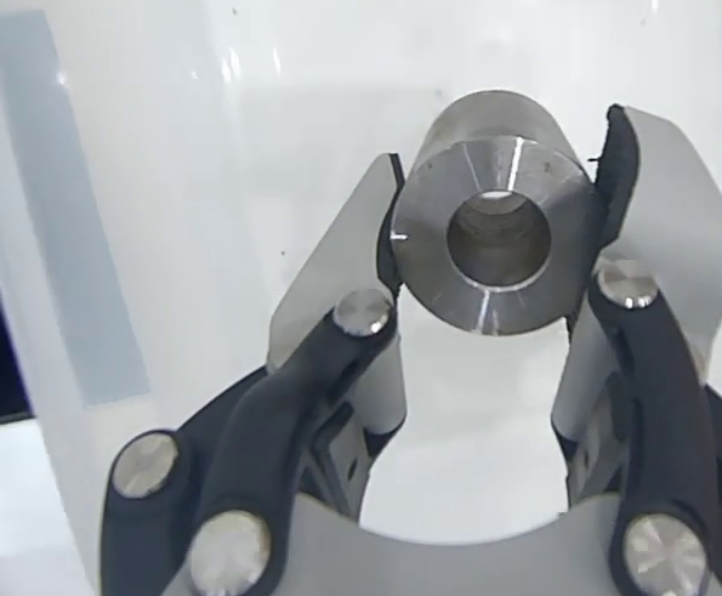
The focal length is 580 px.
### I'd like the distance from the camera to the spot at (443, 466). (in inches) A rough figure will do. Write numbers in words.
Nine inches.

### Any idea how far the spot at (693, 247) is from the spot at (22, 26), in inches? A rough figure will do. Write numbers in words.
Eight inches.

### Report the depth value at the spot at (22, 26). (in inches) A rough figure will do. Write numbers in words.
Eight inches.

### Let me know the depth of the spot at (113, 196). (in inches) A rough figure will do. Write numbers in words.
Eight inches.

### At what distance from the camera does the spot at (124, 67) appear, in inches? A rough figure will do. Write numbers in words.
Seven inches.

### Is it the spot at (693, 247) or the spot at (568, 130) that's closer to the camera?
The spot at (693, 247).

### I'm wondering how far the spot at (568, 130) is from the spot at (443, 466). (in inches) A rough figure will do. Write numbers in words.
Five inches.

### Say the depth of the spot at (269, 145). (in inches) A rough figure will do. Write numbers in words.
Eight inches.

